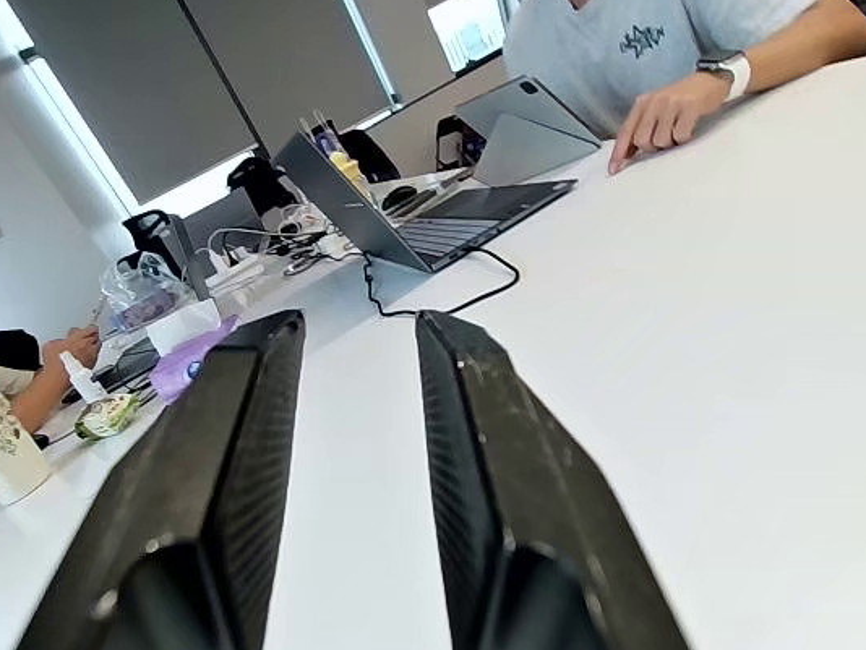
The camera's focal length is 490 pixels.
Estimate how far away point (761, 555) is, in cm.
18.7
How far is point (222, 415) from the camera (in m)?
0.06
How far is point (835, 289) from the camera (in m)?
0.30
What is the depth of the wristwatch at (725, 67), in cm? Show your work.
Physical size ≈ 5.9 cm
Edge pixels: (715, 56), (745, 89)
Size in pixels = √((745 - 715)² + (89 - 56)²) = 45 px
Distance from the camera = focal length · physical size / size in pixels = 490 · 5.9 / 45 = 64.2 cm
